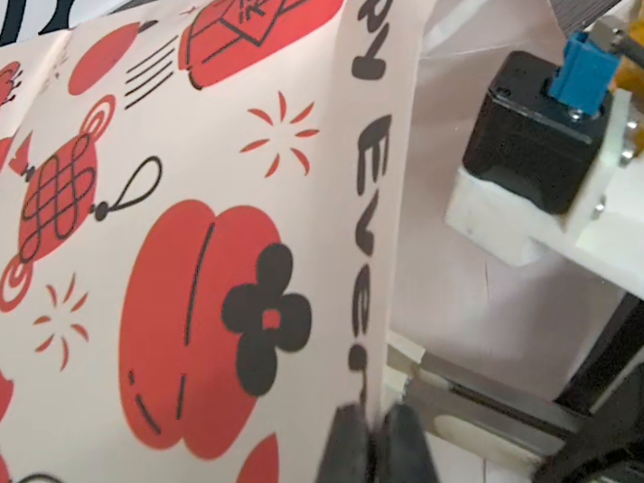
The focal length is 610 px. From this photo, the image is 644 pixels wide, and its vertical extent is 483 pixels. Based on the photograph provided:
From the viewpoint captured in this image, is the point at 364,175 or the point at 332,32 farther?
the point at 332,32

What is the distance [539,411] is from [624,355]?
3.7 cm

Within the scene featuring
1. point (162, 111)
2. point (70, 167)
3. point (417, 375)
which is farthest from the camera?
point (417, 375)

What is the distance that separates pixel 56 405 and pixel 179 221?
0.049 metres

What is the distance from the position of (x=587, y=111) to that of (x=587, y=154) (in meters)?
0.010

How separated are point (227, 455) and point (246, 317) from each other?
0.075ft

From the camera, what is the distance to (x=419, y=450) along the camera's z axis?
8.9 centimetres

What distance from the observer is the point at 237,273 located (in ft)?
0.439

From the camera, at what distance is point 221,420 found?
0.124 m

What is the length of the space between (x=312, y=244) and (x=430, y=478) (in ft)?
0.161

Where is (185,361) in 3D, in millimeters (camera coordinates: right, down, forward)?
(-27, 21, 135)

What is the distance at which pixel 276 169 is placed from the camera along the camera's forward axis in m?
0.137

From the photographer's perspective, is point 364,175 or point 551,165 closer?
point 364,175

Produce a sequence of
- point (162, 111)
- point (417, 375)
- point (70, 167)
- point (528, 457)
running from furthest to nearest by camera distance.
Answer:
point (417, 375), point (528, 457), point (70, 167), point (162, 111)

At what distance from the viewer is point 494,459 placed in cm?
23.8

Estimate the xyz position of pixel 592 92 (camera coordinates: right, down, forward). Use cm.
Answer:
(6.6, -3.4, 14.0)

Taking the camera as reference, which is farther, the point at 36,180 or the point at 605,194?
the point at 36,180

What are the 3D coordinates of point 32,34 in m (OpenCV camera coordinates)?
(-0.239, -0.161, 0.497)

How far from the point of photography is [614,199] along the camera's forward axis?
0.495 ft

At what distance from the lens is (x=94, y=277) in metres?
0.171

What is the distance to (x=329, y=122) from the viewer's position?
0.129m

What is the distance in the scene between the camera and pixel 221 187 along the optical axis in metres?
0.148

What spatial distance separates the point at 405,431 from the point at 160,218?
0.297 feet
